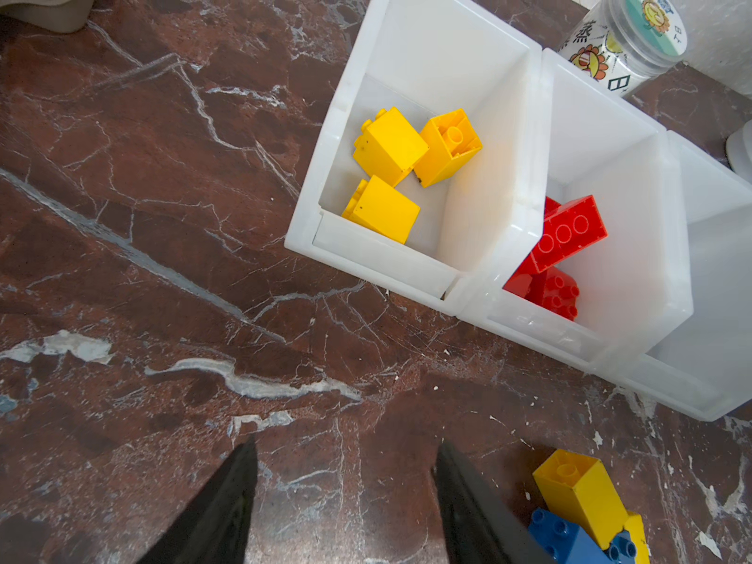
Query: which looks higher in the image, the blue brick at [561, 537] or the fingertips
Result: the fingertips
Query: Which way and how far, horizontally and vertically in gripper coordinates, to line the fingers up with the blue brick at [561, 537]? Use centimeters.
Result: 13.6 cm to the right; 13.6 cm down
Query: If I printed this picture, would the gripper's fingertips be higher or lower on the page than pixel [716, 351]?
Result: lower
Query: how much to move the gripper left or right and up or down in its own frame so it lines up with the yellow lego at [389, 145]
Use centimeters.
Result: 3.1 cm to the right; 6.7 cm up
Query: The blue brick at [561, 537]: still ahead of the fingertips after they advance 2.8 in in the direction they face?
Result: nope
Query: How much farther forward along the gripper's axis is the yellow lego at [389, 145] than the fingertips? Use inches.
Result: about 6.8 in
